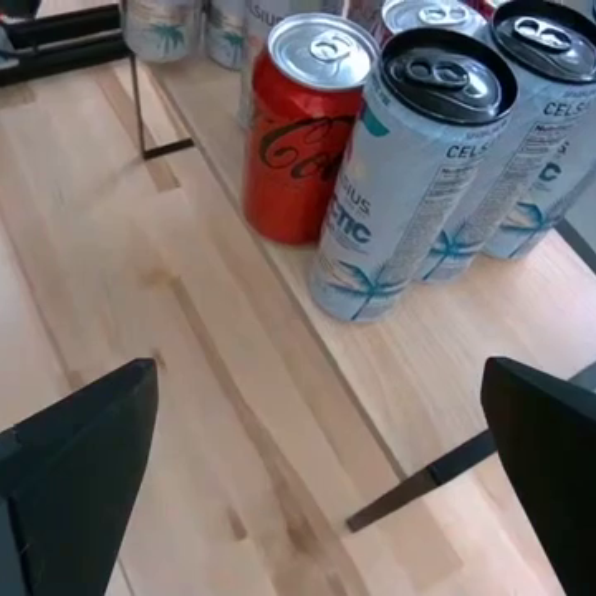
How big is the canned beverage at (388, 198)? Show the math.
True size ≈ 15.7 cm
Endpoints: (331, 313), (469, 37)
Size in pixels = √((469 − 331)² + (313 − 37)²) = 309 px
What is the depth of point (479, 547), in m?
0.404
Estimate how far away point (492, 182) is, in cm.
25.2
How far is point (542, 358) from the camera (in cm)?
32.5
